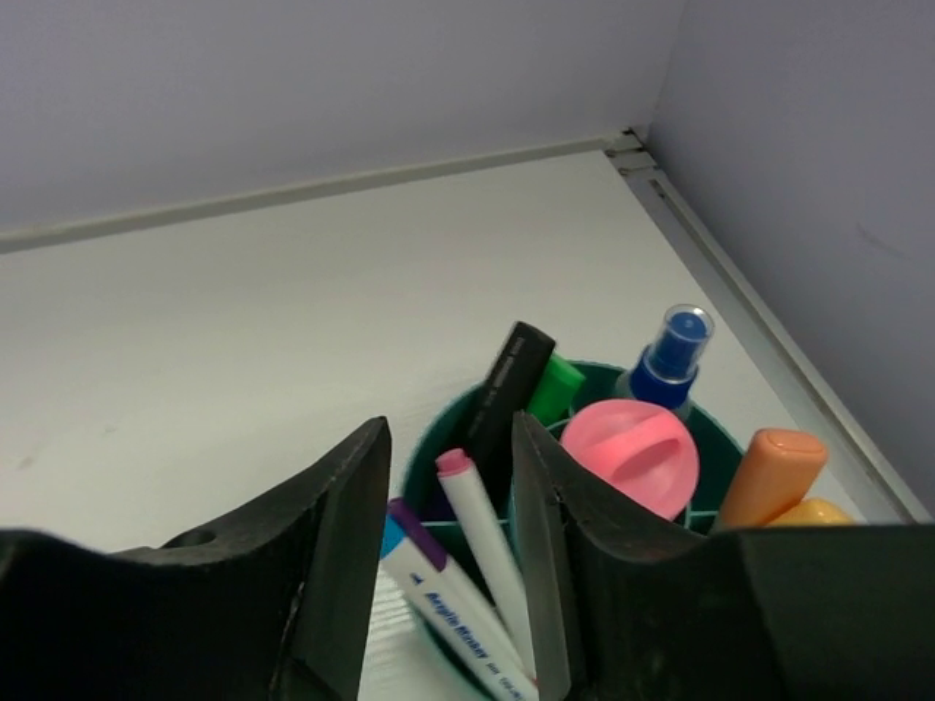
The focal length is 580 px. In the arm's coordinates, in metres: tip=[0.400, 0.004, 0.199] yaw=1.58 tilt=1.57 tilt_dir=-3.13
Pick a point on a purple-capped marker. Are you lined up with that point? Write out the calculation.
Purple-capped marker: pixel (427, 546)
Spot straight below the gripper: (460, 557)
Offset right in the image ≈ -0.012 m
Offset up in the image ≈ -0.003 m
Image right, in the arm's axes = (cos(yaw), sin(yaw)) = (cos(1.58), sin(1.58)) = (-0.009, 1.000)
Image up, in the arm's axes = (-sin(yaw), cos(yaw)) = (-1.000, -0.009)
Move = offset right × image right + offset up × image up = -0.012 × (-0.009, 1.000) + (-0.003) × (-1.000, -0.009) = (0.003, -0.012) m
Target = tip + move = (0.400, 0.004) + (0.003, -0.012) = (0.403, -0.008) m
Distance to move = √(0.003² + (-0.012)²) = 0.012 m
Lined up (within 0.02 m)? 0.012 < 0.02, so yes
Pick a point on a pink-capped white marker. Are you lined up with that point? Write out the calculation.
Pink-capped white marker: pixel (482, 548)
Spot straight below the gripper: (460, 557)
Offset right in the image ≈ 0.008 m
Offset up in the image ≈ -0.001 m
Image right, in the arm's axes = (cos(yaw), sin(yaw)) = (cos(1.58), sin(1.58)) = (-0.009, 1.000)
Image up, in the arm's axes = (-sin(yaw), cos(yaw)) = (-1.000, -0.009)
Move = offset right × image right + offset up × image up = 0.008 × (-0.009, 1.000) + (-0.001) × (-1.000, -0.009) = (0.001, 0.008) m
Target = tip + move = (0.400, 0.004) + (0.001, 0.008) = (0.401, 0.012) m
Distance to move = √(0.001² + 0.008²) = 0.008 m
Lined up (within 0.02 m)? 0.008 < 0.02, so yes
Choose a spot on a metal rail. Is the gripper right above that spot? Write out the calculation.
Metal rail: pixel (731, 278)
Spot straight below the gripper: (460, 557)
Offset right in the image ≈ 0.209 m
Offset up in the image ≈ 0.256 m
Image right, in the arm's axes = (cos(yaw), sin(yaw)) = (cos(1.58), sin(1.58)) = (-0.009, 1.000)
Image up, in the arm's axes = (-sin(yaw), cos(yaw)) = (-1.000, -0.009)
Move = offset right × image right + offset up × image up = 0.209 × (-0.009, 1.000) + 0.256 × (-1.000, -0.009) = (-0.258, 0.207) m
Target = tip + move = (0.400, 0.004) + (-0.258, 0.207) = (0.142, 0.211) m
Distance to move = √((-0.258)² + 0.207²) = 0.331 m
Lined up (within 0.02 m)? 0.331 ≥ 0.02, so no
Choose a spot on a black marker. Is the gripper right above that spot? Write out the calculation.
Black marker: pixel (512, 383)
Spot straight below the gripper: (460, 557)
Offset right in the image ≈ 0.022 m
Offset up in the image ≈ 0.066 m
Image right, in the arm's axes = (cos(yaw), sin(yaw)) = (cos(1.58), sin(1.58)) = (-0.009, 1.000)
Image up, in the arm's axes = (-sin(yaw), cos(yaw)) = (-1.000, -0.009)
Move = offset right × image right + offset up × image up = 0.022 × (-0.009, 1.000) + 0.066 × (-1.000, -0.009) = (-0.066, 0.021) m
Target = tip + move = (0.400, 0.004) + (-0.066, 0.021) = (0.334, 0.025) m
Distance to move = √((-0.066)² + 0.021²) = 0.069 m
Lined up (within 0.02 m)? 0.069 ≥ 0.02, so no
